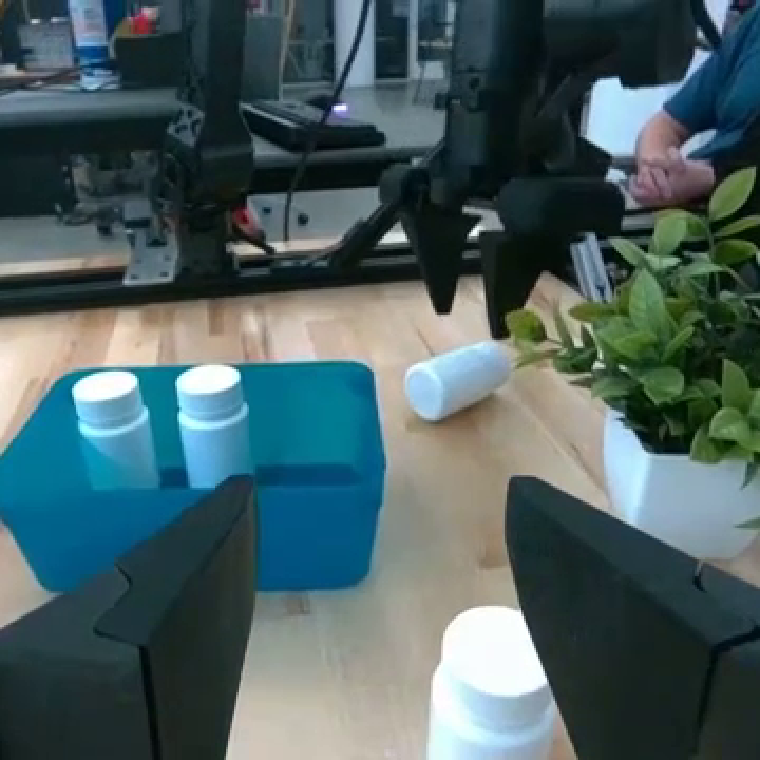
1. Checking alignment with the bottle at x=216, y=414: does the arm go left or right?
left
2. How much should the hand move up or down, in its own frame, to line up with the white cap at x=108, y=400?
76 millimeters down
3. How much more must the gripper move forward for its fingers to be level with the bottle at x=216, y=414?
251 millimeters
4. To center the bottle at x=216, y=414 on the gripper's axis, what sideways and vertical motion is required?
69 millimeters to the left, then 87 millimeters down
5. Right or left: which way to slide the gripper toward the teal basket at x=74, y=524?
left
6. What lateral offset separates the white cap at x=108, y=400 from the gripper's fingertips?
126 millimeters to the left
